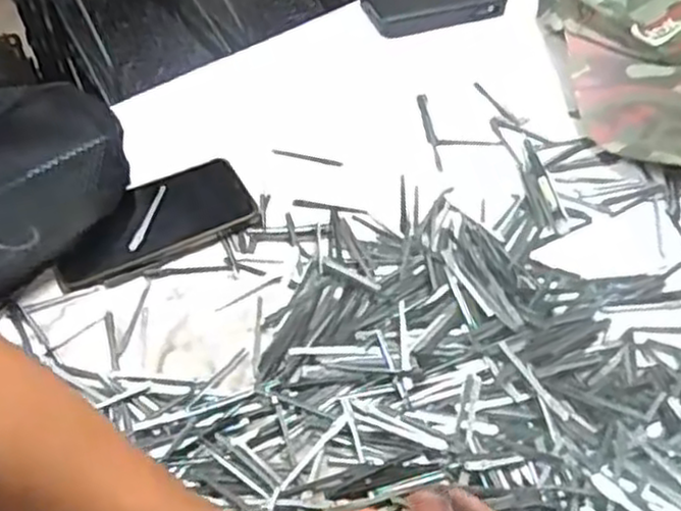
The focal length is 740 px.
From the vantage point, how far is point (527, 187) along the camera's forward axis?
0.681 metres

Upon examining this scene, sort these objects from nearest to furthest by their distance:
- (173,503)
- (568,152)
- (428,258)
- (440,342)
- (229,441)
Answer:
(173,503) < (229,441) < (440,342) < (428,258) < (568,152)

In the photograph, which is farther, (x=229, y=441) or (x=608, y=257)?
(x=608, y=257)

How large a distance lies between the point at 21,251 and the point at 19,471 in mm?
276

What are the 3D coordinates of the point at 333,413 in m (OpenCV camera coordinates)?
(-0.005, 0.108, 0.520)

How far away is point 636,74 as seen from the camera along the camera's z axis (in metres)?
0.715

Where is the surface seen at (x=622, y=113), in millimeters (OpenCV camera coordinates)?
(266, -135, 695)

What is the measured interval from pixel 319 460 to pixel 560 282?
9.76 inches

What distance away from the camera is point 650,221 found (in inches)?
26.09

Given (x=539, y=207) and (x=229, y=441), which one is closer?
(x=229, y=441)

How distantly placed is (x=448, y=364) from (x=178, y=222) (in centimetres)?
24.6

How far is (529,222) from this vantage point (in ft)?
2.137

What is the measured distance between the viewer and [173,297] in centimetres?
57.4

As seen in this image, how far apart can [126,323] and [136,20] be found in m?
0.635

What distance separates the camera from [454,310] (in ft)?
1.886

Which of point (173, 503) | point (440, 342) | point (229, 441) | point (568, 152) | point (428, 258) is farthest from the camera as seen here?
point (568, 152)

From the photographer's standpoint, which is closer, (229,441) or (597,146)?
(229,441)

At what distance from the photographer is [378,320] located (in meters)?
0.567

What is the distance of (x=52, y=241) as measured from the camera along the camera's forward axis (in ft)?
1.898

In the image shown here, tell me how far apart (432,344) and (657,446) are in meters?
0.160

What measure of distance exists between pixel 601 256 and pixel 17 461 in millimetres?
480

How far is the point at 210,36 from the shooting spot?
114.3 centimetres

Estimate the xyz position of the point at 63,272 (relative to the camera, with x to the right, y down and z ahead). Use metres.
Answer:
(-0.213, 0.012, 0.568)
